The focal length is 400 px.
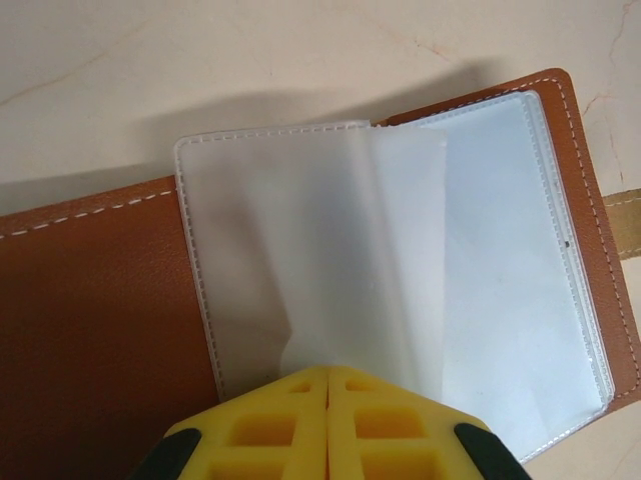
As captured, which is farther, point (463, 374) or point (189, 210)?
point (463, 374)

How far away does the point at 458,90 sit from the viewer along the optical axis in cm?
11.9

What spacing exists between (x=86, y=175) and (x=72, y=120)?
11 millimetres

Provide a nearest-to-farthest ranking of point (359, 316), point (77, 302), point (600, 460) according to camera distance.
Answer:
point (77, 302) → point (359, 316) → point (600, 460)

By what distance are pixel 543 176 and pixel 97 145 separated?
0.357ft

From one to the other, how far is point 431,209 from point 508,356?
0.154 feet

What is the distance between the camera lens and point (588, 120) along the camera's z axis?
5.89 inches

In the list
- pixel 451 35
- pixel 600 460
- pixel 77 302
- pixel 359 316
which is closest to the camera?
pixel 77 302

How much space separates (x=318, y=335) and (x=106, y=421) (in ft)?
0.144

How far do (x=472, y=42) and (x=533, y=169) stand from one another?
0.155ft

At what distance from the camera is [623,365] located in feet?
0.381

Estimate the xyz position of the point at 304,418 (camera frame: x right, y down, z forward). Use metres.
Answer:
(-0.003, 0.030, 0.067)

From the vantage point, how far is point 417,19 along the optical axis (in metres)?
0.113

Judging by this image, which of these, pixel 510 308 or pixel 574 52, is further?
pixel 574 52

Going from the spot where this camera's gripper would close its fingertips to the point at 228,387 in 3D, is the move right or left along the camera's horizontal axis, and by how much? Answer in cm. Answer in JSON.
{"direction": "left", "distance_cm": 2.1}

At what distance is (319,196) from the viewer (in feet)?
0.285

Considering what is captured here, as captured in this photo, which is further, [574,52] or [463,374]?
[574,52]

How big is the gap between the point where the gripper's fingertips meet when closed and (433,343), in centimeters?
2.8

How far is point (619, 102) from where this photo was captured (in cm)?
16.0

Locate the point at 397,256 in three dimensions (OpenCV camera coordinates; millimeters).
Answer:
(18, 4, 94)

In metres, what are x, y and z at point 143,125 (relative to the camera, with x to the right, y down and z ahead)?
(-0.036, -0.023, 0.079)

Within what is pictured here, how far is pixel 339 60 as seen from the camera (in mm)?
101

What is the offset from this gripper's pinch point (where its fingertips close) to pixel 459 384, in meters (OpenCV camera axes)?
(0.035, 0.003, 0.010)

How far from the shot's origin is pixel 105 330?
0.237 ft

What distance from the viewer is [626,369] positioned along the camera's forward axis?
11.6 centimetres

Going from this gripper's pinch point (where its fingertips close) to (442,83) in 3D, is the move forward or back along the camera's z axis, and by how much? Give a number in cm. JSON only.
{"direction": "forward", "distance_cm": 2.3}

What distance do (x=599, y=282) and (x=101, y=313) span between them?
0.420 feet
